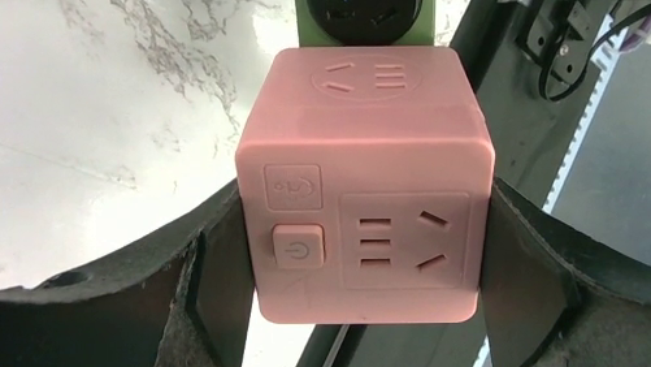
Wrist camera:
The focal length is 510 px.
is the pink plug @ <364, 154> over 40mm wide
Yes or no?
Yes

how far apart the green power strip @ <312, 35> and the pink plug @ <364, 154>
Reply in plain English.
It's about 68mm.

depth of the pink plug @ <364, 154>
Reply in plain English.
Its depth is about 113mm.

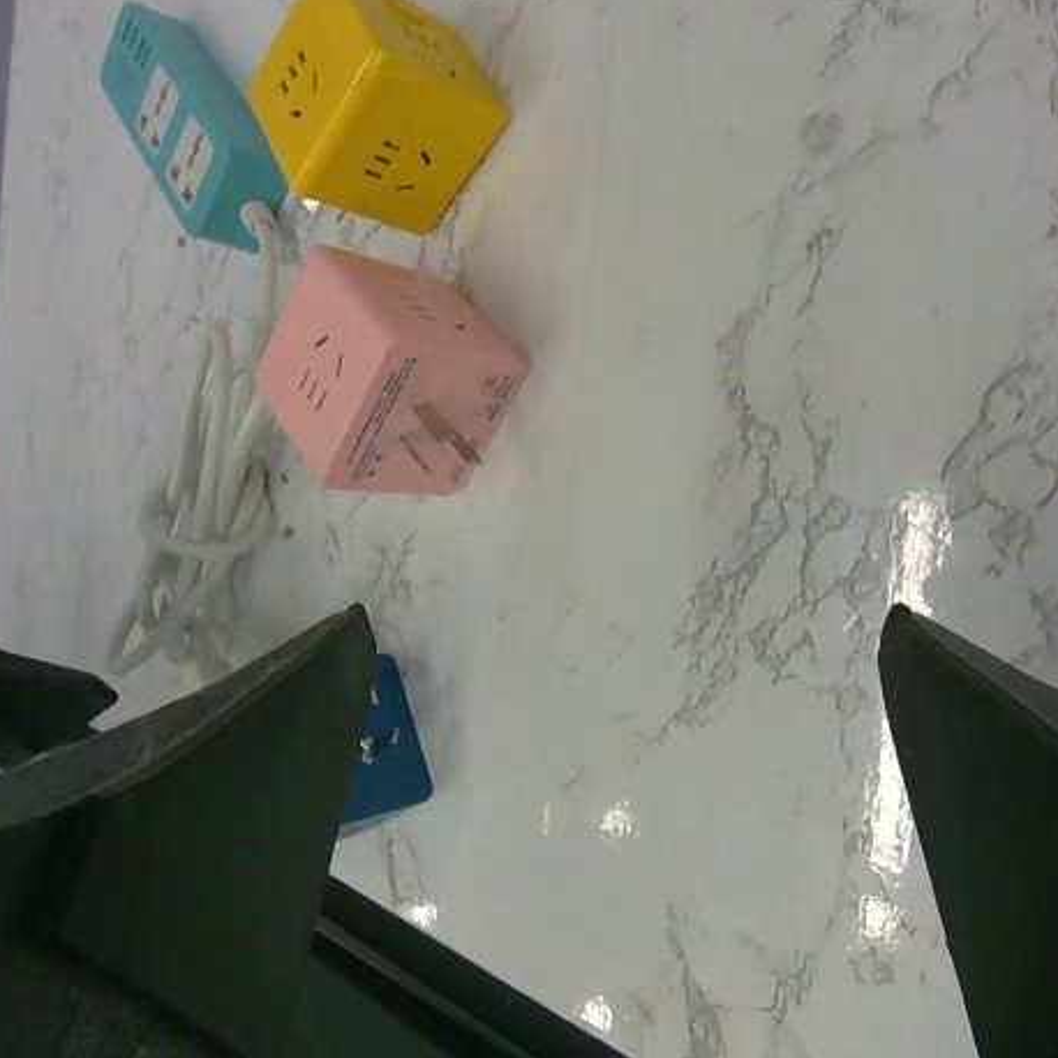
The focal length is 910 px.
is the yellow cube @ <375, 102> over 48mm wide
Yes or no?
Yes

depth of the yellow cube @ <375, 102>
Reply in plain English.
Its depth is about 292mm.

